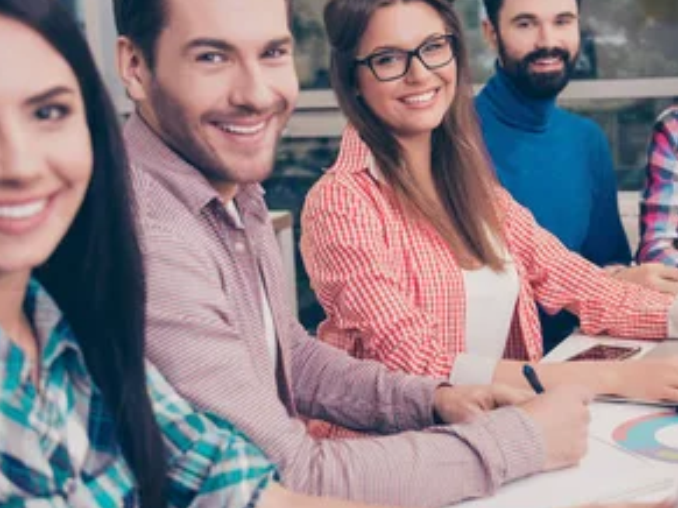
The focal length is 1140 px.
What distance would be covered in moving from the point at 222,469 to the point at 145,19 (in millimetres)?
593

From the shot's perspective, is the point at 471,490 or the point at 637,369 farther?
the point at 637,369

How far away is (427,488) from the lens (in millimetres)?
1185

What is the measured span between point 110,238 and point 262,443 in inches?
11.3

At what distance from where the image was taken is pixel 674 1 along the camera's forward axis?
3.42 meters

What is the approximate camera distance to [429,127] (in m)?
2.01

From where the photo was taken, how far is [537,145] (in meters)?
2.67

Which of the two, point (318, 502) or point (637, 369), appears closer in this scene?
point (318, 502)

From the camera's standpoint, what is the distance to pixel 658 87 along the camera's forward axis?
11.3 ft

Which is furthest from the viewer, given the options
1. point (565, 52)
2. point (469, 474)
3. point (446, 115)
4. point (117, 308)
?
point (565, 52)

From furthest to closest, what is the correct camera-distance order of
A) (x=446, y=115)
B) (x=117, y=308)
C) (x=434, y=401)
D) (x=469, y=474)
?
(x=446, y=115)
(x=434, y=401)
(x=469, y=474)
(x=117, y=308)

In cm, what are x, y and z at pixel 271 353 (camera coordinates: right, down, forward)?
(-9, 13, 147)

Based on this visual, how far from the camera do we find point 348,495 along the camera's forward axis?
118 cm

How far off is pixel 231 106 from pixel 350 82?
2.12ft

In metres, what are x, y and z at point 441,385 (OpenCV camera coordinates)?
(0.14, 0.18, 1.53)

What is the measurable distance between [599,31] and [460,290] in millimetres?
1902

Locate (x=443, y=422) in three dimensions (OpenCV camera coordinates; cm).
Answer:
(14, 22, 149)

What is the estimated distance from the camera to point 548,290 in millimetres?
2125

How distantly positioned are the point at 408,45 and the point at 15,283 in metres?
1.14

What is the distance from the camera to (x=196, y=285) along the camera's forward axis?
1.23m

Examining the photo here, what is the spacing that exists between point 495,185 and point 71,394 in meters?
1.29

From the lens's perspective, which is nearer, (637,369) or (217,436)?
(217,436)

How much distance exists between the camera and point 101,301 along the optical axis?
102 centimetres
